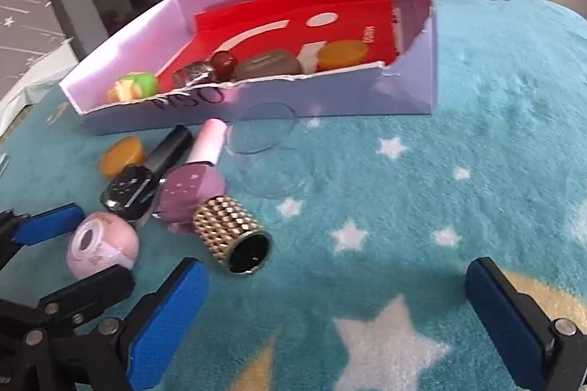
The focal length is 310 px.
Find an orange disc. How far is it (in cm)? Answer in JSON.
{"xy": [350, 51], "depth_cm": 20.9}
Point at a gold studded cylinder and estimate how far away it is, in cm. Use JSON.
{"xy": [233, 236], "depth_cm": 11.6}
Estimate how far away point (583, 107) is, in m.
0.16
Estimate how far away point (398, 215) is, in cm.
13.8
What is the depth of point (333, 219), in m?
0.14
